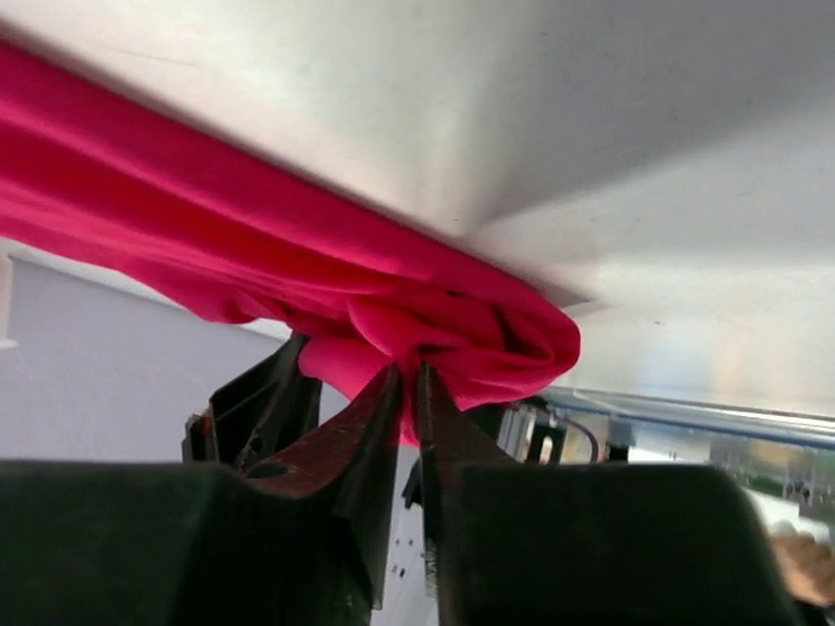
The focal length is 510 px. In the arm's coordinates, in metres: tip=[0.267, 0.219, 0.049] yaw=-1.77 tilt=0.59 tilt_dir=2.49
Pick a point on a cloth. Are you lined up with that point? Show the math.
Cloth: pixel (111, 185)
Spot straight below the gripper: (410, 372)
Error right in the picture ≈ -0.092 m
Error up in the picture ≈ 0.020 m
Picture right, in the arm's axes = (cos(yaw), sin(yaw)) = (cos(-1.77), sin(-1.77)) = (-0.198, -0.980)
Picture up, in the arm's axes = (-sin(yaw), cos(yaw)) = (0.980, -0.198)
Move = error right × picture right + error up × picture up = -0.092 × (-0.198, -0.980) + 0.020 × (0.980, -0.198) = (0.038, 0.086) m
New position = tip + move = (0.267, 0.219) + (0.038, 0.086) = (0.305, 0.305) m
Length of the move = √(0.038² + 0.086²) = 0.094 m
Lined up (within 0.02 m)? 0.094 ≥ 0.02, so no
